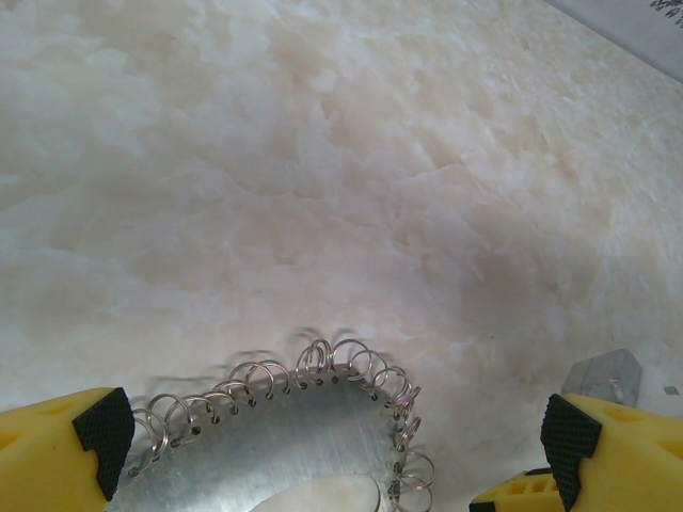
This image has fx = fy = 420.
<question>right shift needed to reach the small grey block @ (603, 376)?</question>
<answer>Yes</answer>
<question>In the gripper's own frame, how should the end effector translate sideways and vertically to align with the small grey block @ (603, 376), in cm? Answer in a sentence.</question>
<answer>The alignment correction needed for the small grey block @ (603, 376) in the tool frame is 10.4 centimeters right and 4.1 centimeters down.</answer>
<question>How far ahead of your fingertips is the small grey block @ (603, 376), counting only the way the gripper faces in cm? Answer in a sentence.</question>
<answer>The fingertips would draw level with the small grey block @ (603, 376) after a forward move of 5.8 centimeters.</answer>
